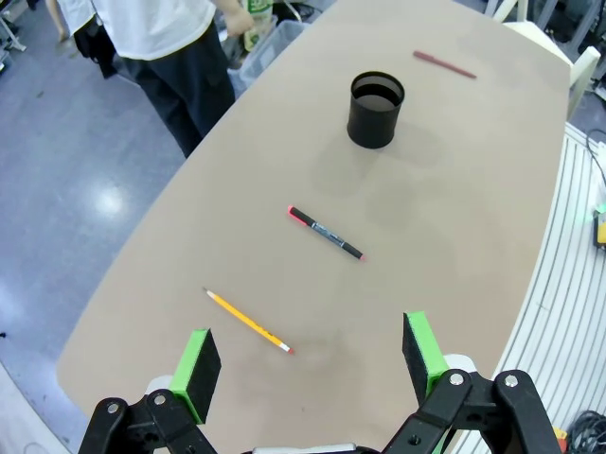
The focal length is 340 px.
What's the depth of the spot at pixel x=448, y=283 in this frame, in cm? The spot at pixel x=448, y=283 sits about 47.6 cm away.
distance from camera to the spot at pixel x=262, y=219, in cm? The camera is 52.6 cm from the spot at pixel x=262, y=219.
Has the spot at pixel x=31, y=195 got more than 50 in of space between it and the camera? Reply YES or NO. YES.
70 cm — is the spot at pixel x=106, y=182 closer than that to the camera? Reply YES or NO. NO.
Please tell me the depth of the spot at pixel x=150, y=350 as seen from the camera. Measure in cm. About 46.9 cm.
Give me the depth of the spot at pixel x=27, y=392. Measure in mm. The depth is 1323 mm.
